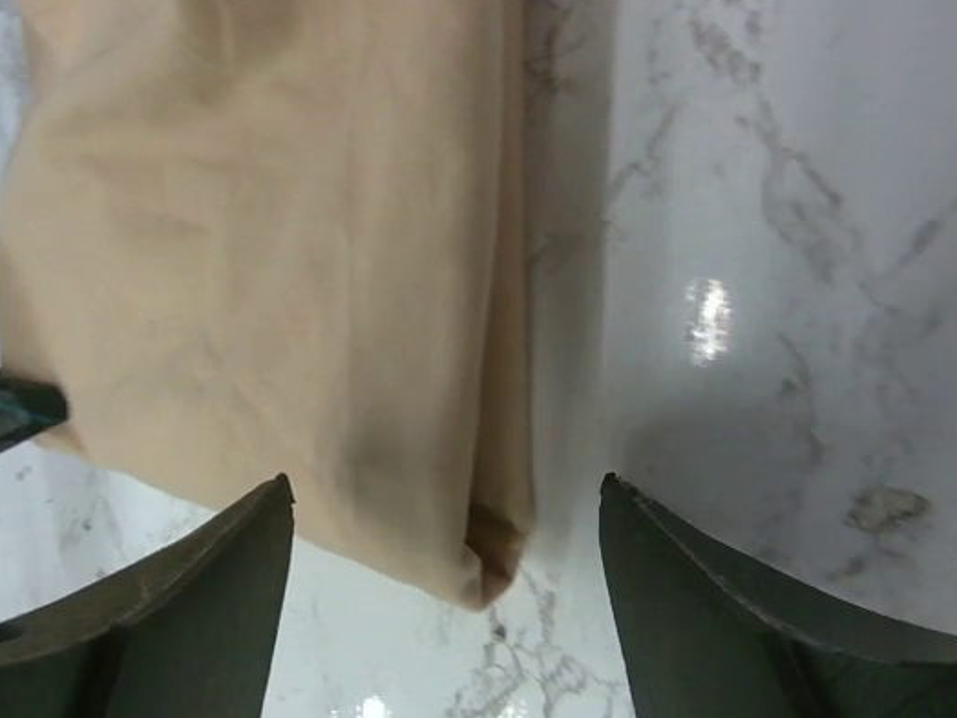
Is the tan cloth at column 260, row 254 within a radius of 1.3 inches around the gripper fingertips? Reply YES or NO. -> NO
